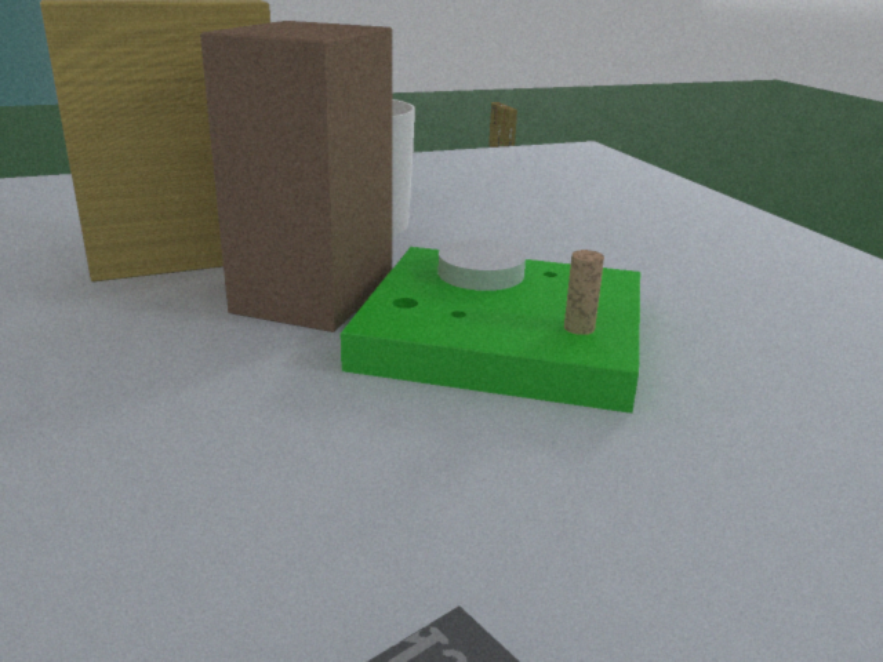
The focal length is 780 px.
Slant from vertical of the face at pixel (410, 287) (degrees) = 90
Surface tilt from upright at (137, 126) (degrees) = 0
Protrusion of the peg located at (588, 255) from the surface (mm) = 29
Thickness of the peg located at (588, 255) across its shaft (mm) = 12
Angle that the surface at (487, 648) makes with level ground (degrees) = 0
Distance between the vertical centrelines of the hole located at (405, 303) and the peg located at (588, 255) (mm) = 69
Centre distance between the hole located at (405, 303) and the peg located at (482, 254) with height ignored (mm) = 46
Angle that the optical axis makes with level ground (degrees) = 26
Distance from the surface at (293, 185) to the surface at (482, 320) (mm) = 88
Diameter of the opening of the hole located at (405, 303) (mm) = 10
